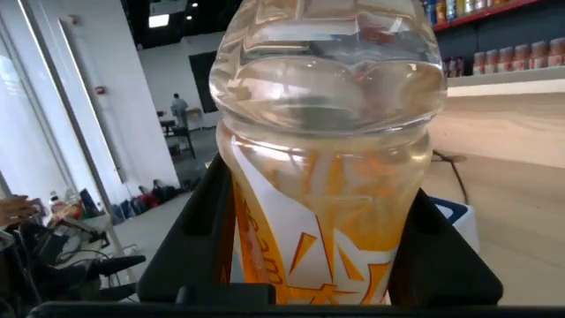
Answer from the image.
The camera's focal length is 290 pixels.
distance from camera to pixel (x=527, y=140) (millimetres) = 555
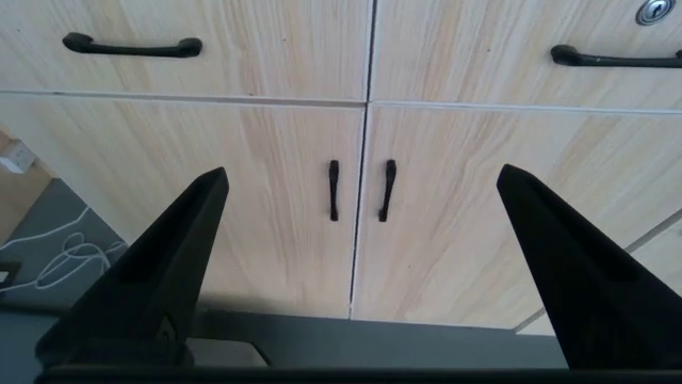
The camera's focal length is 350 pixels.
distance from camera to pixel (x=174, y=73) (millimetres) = 359
